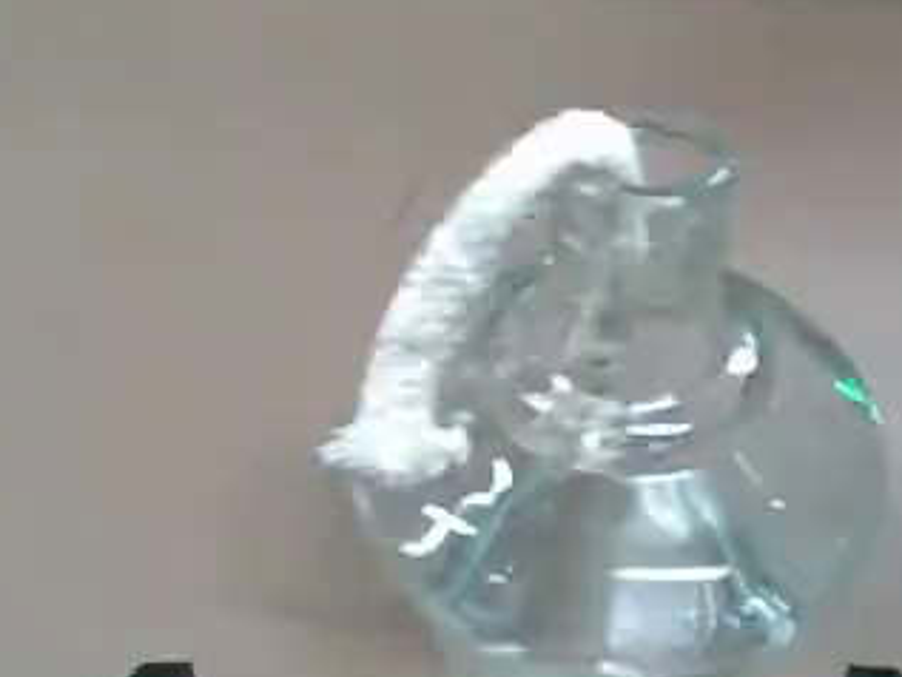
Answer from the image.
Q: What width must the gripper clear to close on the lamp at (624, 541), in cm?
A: about 7.5 cm
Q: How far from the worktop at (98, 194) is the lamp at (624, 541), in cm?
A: about 18.9 cm
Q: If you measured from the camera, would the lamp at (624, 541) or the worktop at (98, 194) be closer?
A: the lamp
